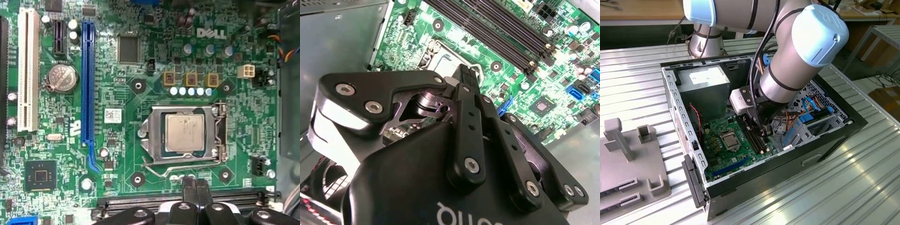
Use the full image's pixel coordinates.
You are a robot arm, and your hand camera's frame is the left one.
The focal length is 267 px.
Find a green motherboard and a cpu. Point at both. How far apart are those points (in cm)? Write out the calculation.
Green motherboard: at (123, 140), depth ≈ 21.3 cm
Cpu: at (186, 133), depth ≈ 21.8 cm
Gap in the image plane ≈ 5.1 cm
Depth gap = 21.8 − 21.3 = 0.5 cm
Total distance = √(gap in the image plane² + depth gap²) = √(5.1² + 0.5²) = 5.1 cm
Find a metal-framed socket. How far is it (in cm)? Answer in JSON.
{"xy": [219, 133], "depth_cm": 22.9}
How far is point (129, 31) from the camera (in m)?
0.214
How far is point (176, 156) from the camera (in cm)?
21.7
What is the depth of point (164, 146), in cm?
21.5
